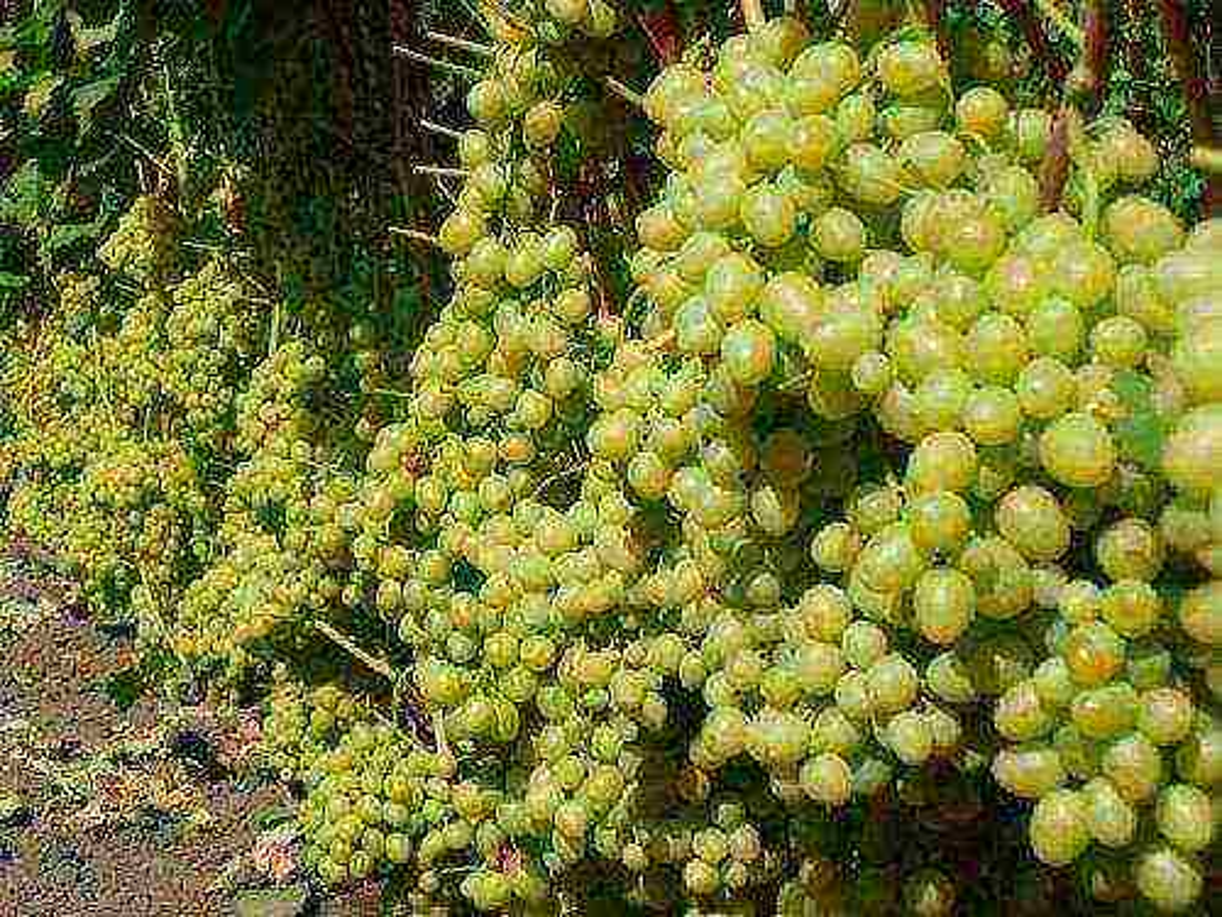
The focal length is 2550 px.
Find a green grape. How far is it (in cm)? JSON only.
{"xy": [1059, 827], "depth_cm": 75.8}
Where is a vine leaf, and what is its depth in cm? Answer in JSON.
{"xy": [1140, 421], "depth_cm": 72.5}
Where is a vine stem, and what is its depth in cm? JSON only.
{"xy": [1057, 160], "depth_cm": 77.3}
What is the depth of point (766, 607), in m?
0.895
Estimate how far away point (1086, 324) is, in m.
0.739
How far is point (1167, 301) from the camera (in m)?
0.718
